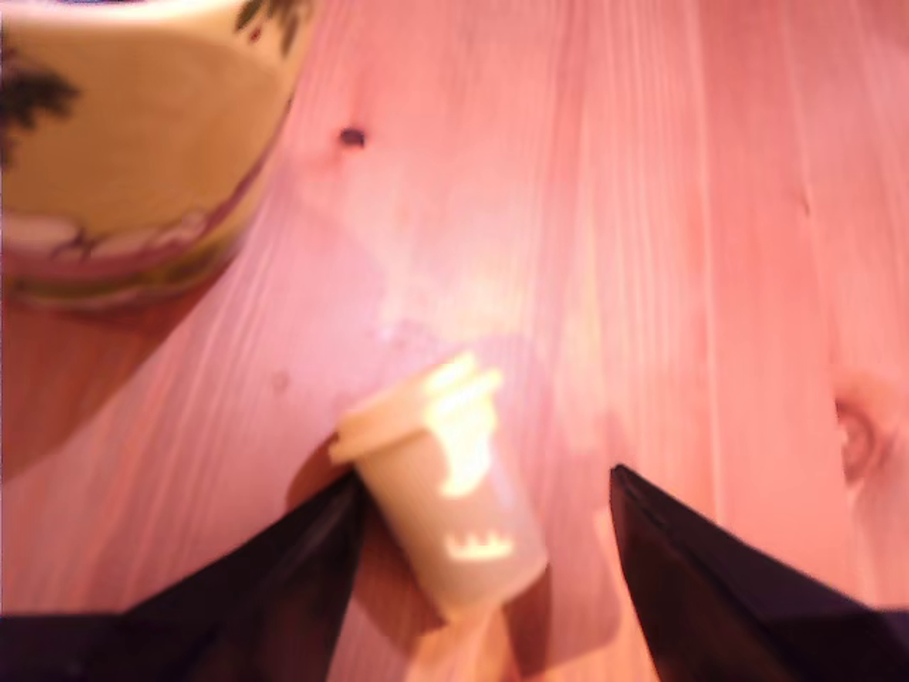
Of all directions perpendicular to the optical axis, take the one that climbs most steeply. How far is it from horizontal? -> 32°.
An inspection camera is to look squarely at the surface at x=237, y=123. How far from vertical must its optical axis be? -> 86°.
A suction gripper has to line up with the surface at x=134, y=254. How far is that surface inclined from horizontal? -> 86°.
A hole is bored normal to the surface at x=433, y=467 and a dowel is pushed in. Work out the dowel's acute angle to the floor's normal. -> 30°.
